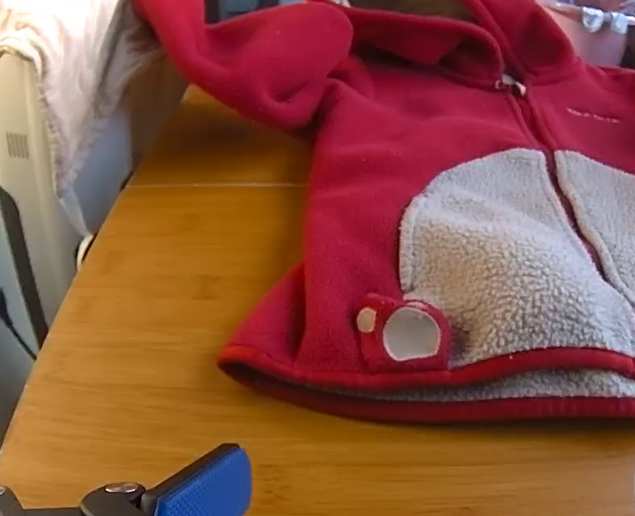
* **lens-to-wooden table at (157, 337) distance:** 31 cm
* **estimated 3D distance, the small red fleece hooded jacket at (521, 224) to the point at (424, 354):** 10 cm
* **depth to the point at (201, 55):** 42 cm
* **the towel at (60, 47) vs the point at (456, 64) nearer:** the towel at (60, 47)
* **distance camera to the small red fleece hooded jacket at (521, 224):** 31 cm
